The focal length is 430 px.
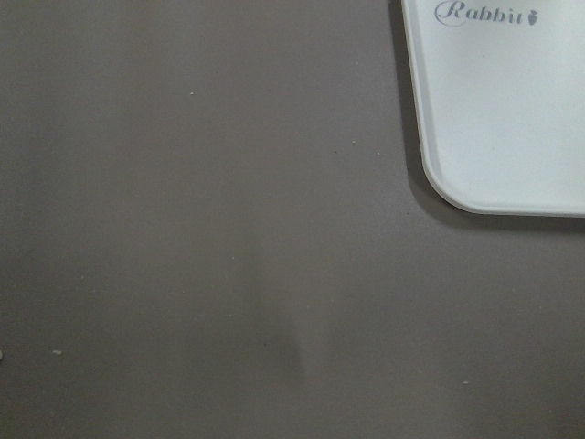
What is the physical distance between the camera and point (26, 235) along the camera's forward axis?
0.23 m

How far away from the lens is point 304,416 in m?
0.21

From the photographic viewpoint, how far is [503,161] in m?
0.28

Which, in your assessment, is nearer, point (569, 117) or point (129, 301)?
point (129, 301)

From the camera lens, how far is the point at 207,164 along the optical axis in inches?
10.24

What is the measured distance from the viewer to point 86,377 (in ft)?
0.69

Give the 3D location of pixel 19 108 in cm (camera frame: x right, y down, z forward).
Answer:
(-16.7, -7.0, 25.9)

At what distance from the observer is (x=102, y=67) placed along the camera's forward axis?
276 millimetres

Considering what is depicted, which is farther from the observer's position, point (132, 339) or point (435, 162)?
point (435, 162)

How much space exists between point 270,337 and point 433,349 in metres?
0.09

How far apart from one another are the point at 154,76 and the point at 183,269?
13.2 centimetres

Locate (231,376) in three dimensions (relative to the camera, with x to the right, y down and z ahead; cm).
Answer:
(-3.1, 7.9, 21.8)

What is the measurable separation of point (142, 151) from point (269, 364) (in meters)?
0.15

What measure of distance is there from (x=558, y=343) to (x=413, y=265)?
0.09 meters

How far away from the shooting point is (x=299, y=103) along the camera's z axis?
11.16 inches

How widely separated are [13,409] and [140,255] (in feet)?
0.30

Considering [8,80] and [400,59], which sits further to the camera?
[400,59]

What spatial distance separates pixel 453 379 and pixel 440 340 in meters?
0.02

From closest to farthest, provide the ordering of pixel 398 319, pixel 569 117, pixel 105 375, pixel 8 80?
pixel 105 375 → pixel 398 319 → pixel 8 80 → pixel 569 117

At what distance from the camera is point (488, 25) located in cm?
32.8

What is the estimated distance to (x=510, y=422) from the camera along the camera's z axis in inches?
8.87

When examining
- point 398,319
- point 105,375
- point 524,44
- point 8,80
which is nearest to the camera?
point 105,375

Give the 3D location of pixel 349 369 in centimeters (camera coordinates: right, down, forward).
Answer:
(3.0, 7.9, 22.6)
